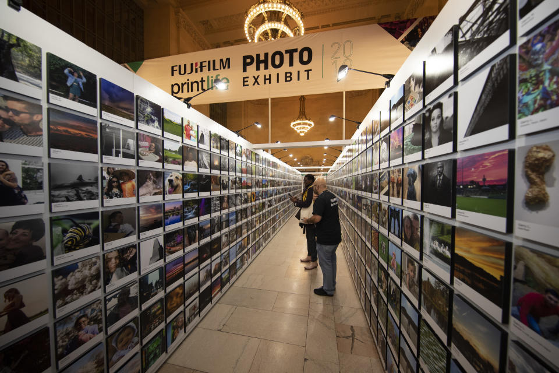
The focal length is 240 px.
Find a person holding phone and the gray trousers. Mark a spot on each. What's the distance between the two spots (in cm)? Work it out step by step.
Person holding phone: pixel (308, 227), depth: about 469.2 cm
Gray trousers: pixel (328, 266), depth: about 346.8 cm
Offset in the image plane: about 37.3 cm
Depth offset = 469.2 - 346.8 = 122.4 cm
Distance = sqrt(offset in the image plane^2 + depth offset^2) = sqrt(37.3^2 + 122.4^2) = 128.0 cm
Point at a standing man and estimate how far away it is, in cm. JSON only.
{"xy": [325, 235], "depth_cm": 338.3}
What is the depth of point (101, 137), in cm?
186.8
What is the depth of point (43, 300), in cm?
160.6
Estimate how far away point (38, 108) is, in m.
1.570
